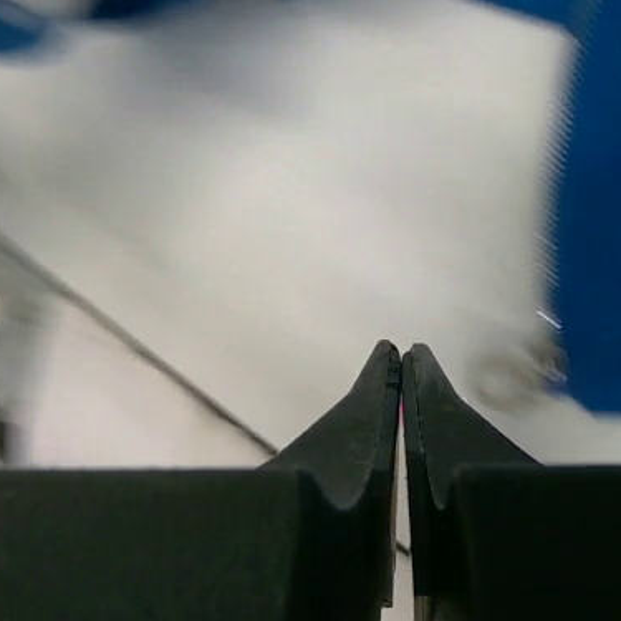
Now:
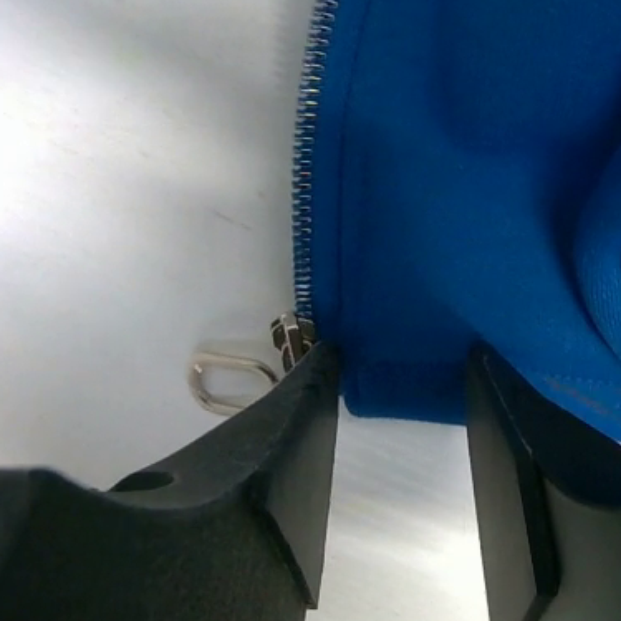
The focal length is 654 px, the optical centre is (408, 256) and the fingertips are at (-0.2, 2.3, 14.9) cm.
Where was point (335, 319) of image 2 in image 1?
[571, 341]
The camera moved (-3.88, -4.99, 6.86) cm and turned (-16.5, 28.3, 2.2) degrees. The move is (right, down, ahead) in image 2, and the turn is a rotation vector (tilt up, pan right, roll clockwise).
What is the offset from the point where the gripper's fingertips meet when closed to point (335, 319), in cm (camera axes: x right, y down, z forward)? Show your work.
In image 1: (571, 341)
Lens distortion: small
Without the rotation = (571, 341) rotated by (16.5, -28.3, -2.2) degrees = (238, 147)
Disparity in y = 147 − 319 = -172 px
Pixels from centre = 147 − 256 = -109 px
Depth = (focal length × move down − pixels from centre × move ahead) ÷ disparity = (654 × (-4.99) − (-109) × 6.86) ÷ (-172) = (-3263.46 − (-747.74)) ÷ (-172) = -2515.72 ÷ (-172) = 14.6 cm
Right of the camera = (x − centre x) × depth ÷ focal length = (335 − 408) × 14.6 ÷ 654 = -1.6 cm
Down from the camera = (y − centre y) × depth ÷ focal length = (319 − 256) × 14.6 ÷ 654 = 1.4 cm
From the fingertips = (right, down, depth) − fingertips = (-1.6, 1.4, 14.6) − (-0.2, 2.3, 14.9) = (-1.4, -0.9, -0.3) cm
Would closing now pinch that exact spot? maybe
